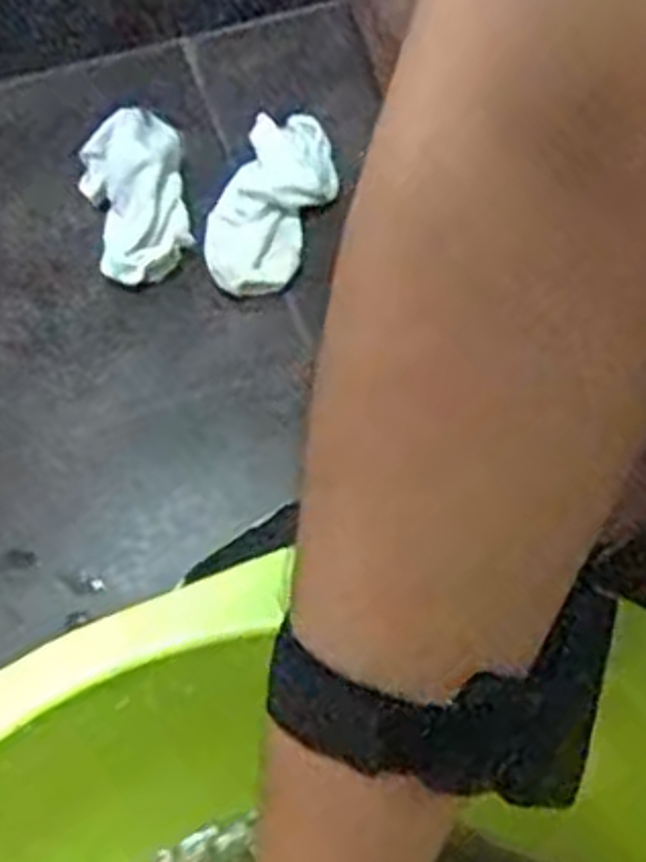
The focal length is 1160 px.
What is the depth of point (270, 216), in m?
0.731
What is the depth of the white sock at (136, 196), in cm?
72.3
